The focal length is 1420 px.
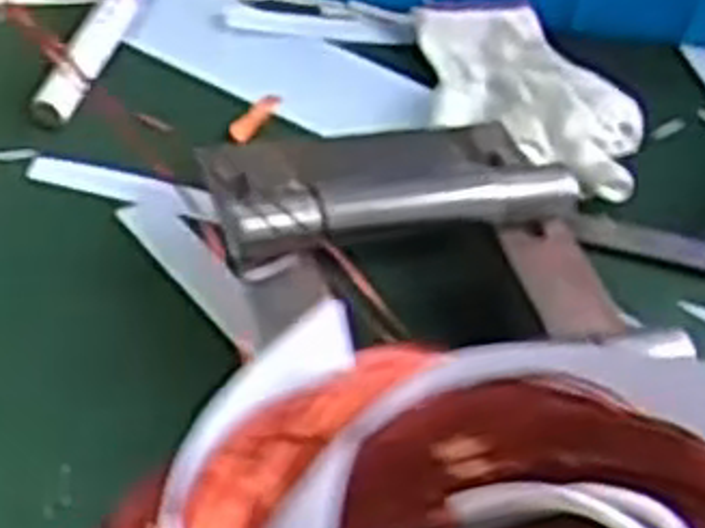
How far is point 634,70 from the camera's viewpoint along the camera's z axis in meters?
0.702

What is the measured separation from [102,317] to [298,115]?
15.3 centimetres

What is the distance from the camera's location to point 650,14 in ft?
2.306

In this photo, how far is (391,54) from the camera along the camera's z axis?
0.667 m

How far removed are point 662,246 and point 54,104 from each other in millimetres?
269

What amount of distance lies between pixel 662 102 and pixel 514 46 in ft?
0.251

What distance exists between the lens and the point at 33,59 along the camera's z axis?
0.635 m

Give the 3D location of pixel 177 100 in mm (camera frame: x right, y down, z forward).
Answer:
(-79, -74, 636)

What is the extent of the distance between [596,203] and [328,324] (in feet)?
1.209

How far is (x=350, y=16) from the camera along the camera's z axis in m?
0.694

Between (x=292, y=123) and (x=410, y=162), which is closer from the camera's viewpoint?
(x=410, y=162)

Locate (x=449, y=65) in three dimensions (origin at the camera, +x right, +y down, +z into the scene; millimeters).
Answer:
(45, -92, 658)

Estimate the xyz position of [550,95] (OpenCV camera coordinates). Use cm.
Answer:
(8.7, -7.4, 63.2)

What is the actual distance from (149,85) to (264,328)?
18.1cm

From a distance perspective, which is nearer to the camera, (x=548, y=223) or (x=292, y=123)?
(x=548, y=223)

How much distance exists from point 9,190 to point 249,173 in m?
0.104

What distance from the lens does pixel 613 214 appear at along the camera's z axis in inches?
24.74

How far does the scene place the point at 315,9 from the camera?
698mm

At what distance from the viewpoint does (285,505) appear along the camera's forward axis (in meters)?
0.251

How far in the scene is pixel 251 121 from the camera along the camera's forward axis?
62.6 cm
